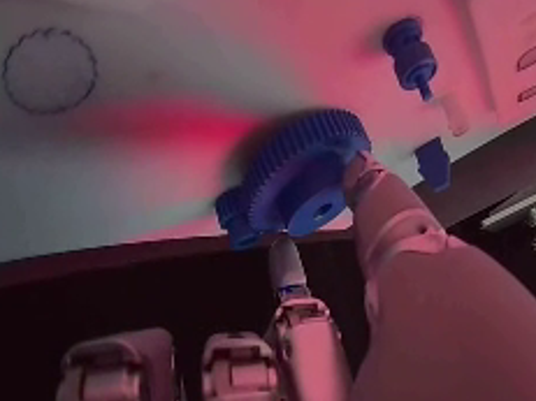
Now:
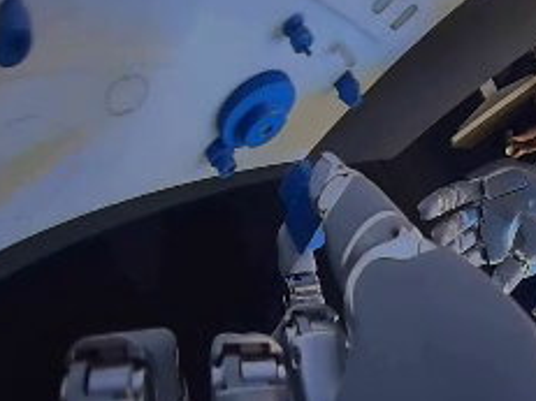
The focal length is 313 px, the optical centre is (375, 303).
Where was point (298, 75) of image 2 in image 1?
[376, 128]
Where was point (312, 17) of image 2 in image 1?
[436, 33]
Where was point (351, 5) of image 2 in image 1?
[498, 41]
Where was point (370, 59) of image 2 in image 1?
[474, 132]
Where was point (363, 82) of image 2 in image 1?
[450, 160]
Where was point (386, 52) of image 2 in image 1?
[487, 128]
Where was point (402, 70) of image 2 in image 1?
[488, 153]
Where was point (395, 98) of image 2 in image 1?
[465, 182]
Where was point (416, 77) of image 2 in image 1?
[495, 164]
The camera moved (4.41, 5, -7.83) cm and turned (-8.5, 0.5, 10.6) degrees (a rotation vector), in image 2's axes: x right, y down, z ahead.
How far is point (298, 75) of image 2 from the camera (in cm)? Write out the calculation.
Match in image 1: (376, 128)
Lens distortion: too large to triangulate
Depth ~ 21.1 cm
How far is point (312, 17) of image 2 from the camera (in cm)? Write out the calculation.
Match in image 1: (436, 33)
Lens distortion: too large to triangulate
Depth ~ 16.2 cm
